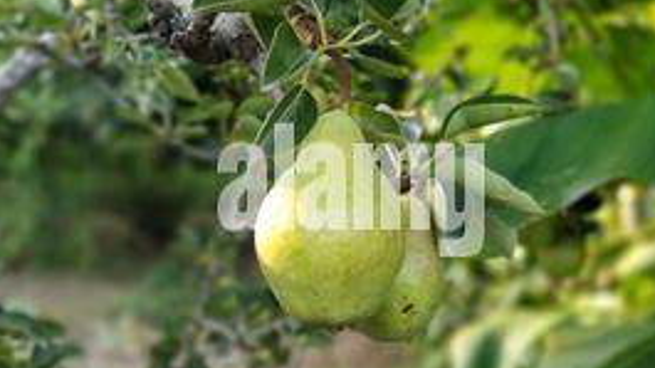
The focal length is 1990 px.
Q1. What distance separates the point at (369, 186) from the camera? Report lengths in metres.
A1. The camera is 0.923 m from the point at (369, 186).

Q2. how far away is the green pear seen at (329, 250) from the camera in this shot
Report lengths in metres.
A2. About 0.909 m.

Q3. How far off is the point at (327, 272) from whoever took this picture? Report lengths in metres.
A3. 0.910 m.

